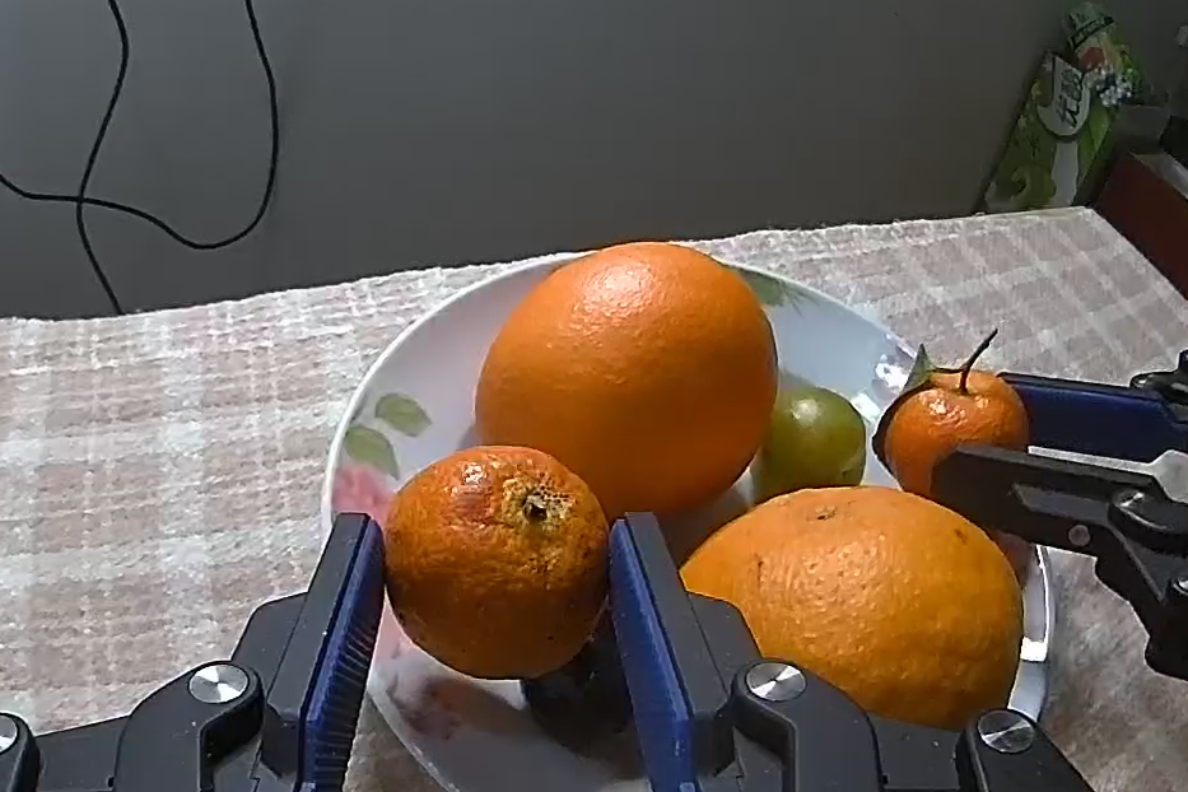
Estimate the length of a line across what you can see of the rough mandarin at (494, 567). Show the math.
Real span ≈ 3.8 cm
Opposite edges: (494, 446), (494, 679)
Span in the image = 679 - 446 = 233 px
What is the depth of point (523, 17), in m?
0.51
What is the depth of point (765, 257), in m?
0.30
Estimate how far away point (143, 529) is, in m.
0.18
